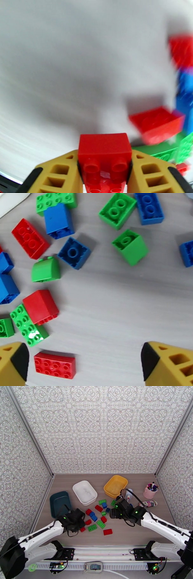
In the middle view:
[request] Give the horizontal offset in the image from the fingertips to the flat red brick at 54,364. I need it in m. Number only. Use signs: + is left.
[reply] +0.052
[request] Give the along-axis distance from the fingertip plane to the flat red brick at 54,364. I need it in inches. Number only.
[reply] 2.4
